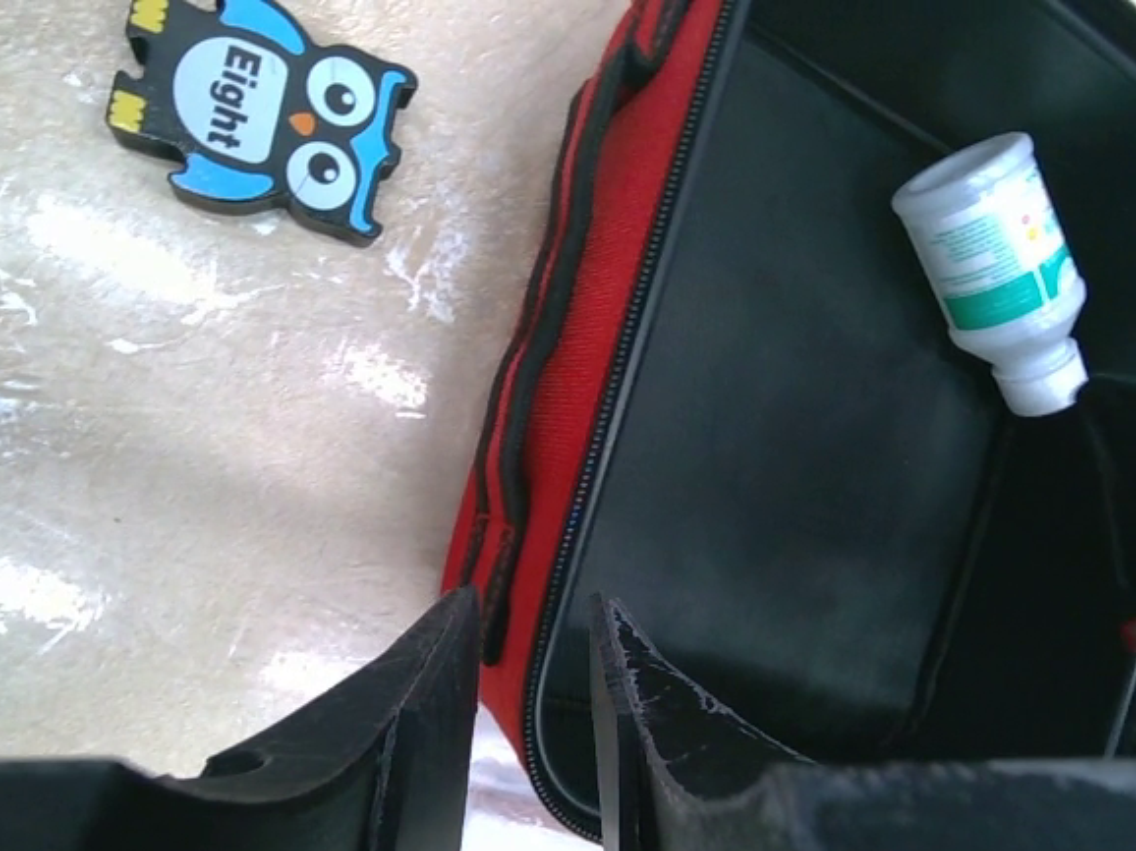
What is the longest measurement of the white bottle? Give it in centimeters. Answer: 10.3
Tell me which of the blue owl card and the white bottle is more distant from the lens. Answer: white bottle
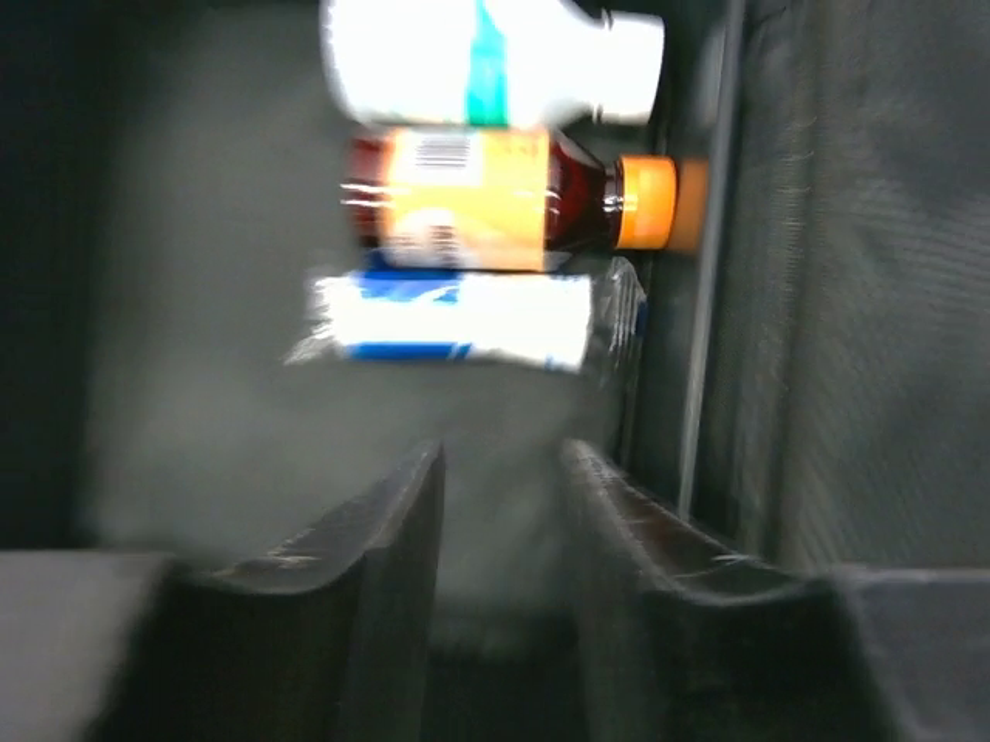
What is the longest measurement of the dark brown bottle located at [480, 200]? Give it in centimeters. Answer: 10.3
